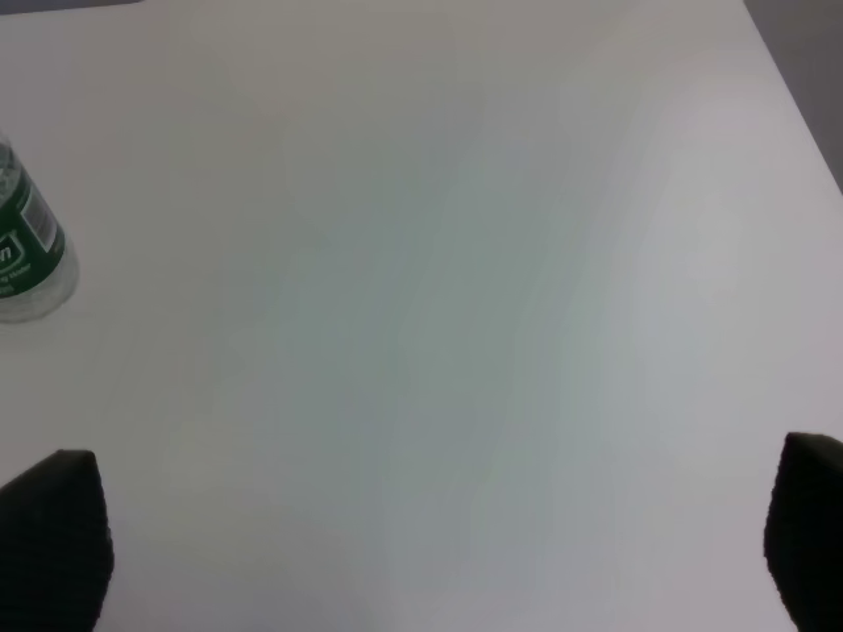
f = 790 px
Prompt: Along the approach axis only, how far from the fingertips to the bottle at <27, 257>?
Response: 0.276 meters

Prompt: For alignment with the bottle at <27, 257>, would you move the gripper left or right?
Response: left

